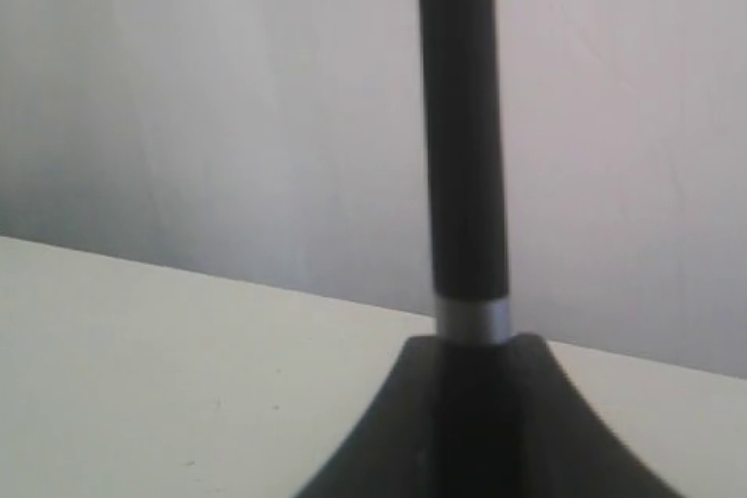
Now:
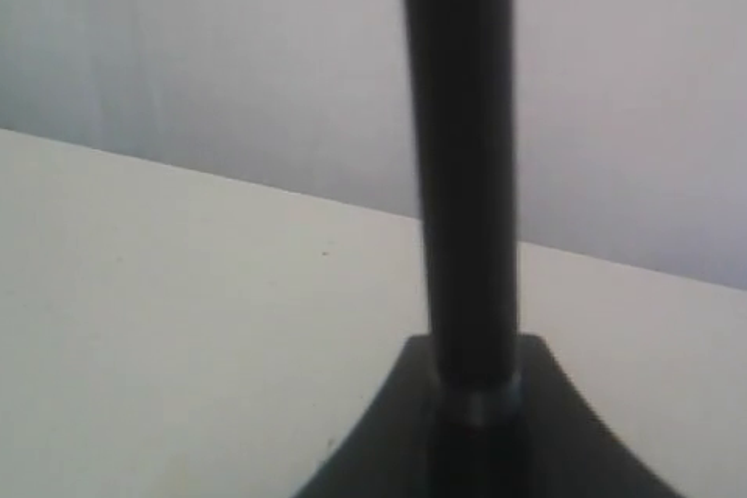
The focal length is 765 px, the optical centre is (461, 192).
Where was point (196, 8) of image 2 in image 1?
[376, 136]
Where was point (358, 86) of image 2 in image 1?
[543, 200]
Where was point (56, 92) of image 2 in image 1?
[259, 233]
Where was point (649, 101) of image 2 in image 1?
out of view
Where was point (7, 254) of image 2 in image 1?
[173, 401]
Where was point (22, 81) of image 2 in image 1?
[230, 225]
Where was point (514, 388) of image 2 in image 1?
on the gripper
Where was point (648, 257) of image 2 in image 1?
out of view
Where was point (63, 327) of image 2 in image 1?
[206, 487]
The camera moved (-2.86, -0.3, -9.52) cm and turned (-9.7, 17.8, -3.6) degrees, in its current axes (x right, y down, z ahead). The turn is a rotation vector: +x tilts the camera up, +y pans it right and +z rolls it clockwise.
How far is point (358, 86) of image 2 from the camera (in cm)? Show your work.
In image 1: (543, 200)
Lens distortion: small
Corrected for the turn = (543, 200) rotated by (9.7, -17.8, 3.6) degrees = (305, 65)
Disparity in x = 305 - 358 = -53 px
Pixels from centre = 305 - 461 = -156 px
Depth = (focal length * move right - pixels from centre * move ahead) / disparity = (765 * (-2.86) - (-156) * (-9.52)) / (-53) = (-2187.9 - 1485.12) / (-53) = -3673.02 / (-53) = 69.3 cm
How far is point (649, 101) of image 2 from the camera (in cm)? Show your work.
In image 1: out of view, so can't triangulate
Depth by eye ~ 63.8 cm
